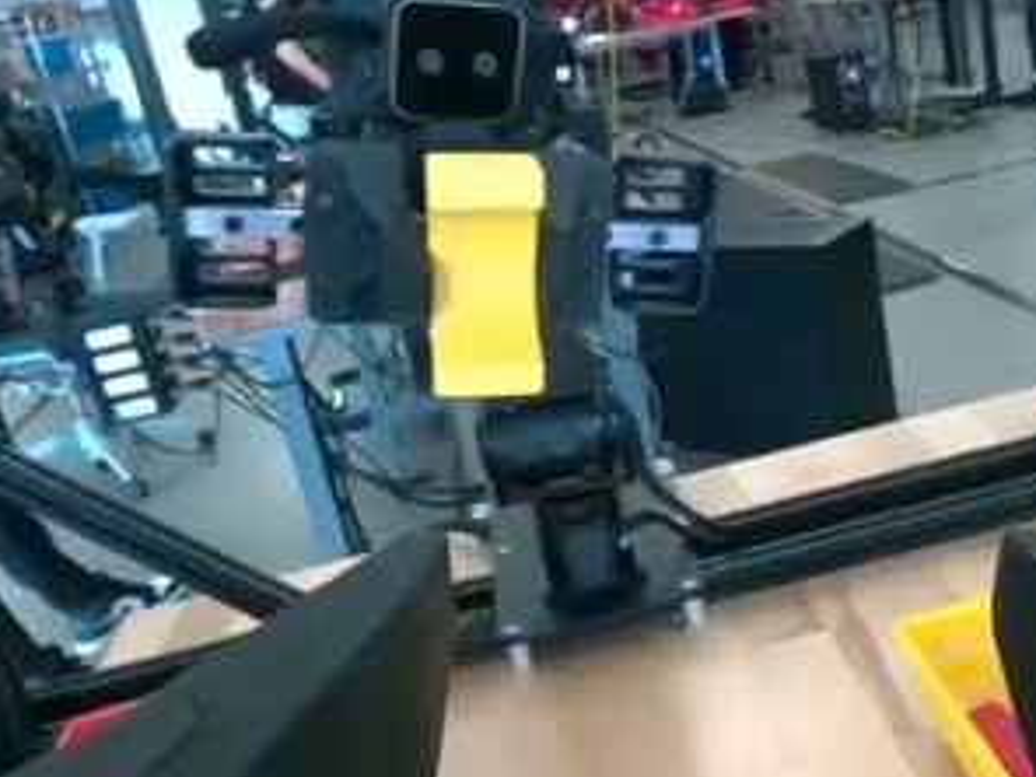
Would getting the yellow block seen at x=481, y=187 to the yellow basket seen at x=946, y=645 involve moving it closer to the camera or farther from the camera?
farther
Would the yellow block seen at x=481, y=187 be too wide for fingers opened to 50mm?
no
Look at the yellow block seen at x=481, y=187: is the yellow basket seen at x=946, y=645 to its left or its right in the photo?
right
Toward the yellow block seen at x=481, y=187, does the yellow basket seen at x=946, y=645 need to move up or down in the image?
up
